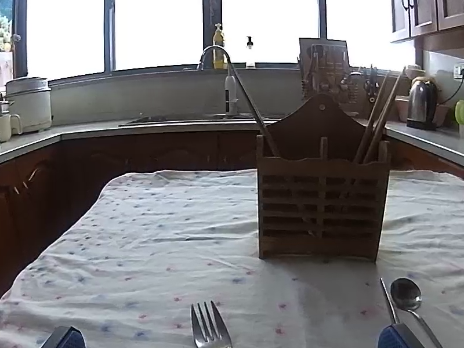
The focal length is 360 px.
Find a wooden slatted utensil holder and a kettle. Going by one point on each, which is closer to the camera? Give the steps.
Wooden slatted utensil holder: at (321, 203), depth ≈ 38.6 cm
Kettle: at (424, 93), depth ≈ 134.7 cm
Compare the depths: 38.6 < 134.7
Answer: wooden slatted utensil holder
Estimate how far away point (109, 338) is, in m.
0.278
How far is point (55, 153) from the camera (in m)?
1.399
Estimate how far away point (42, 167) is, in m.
1.295
